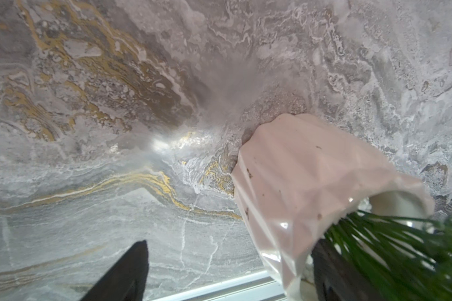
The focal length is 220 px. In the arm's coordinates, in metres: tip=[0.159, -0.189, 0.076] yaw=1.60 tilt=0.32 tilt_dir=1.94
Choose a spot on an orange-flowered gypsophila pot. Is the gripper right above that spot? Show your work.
Orange-flowered gypsophila pot: at (303, 177)
Where the gripper would land: (202, 168)
Gap right in the image ≈ 0.039 m
Gap up in the image ≈ 0.023 m (as if seen from straight overhead; perspective puts the point's pixel below the landing spot)
Image right, in the arm's axes = (cos(yaw), sin(yaw)) = (cos(1.60), sin(1.60)) = (-0.029, 1.000)
Image up, in the arm's axes = (-sin(yaw), cos(yaw)) = (-1.000, -0.029)
Move = gap right × image right + gap up × image up = 0.039 × (-0.029, 1.000) + 0.023 × (-1.000, -0.029) = (-0.024, 0.038) m
New position = tip + move = (0.159, -0.189) + (-0.024, 0.038) = (0.135, -0.151) m
Length of the move = √((-0.024)² + 0.038²) = 0.045 m
Lined up (within 0.02 m)? 0.045 ≥ 0.02, so no
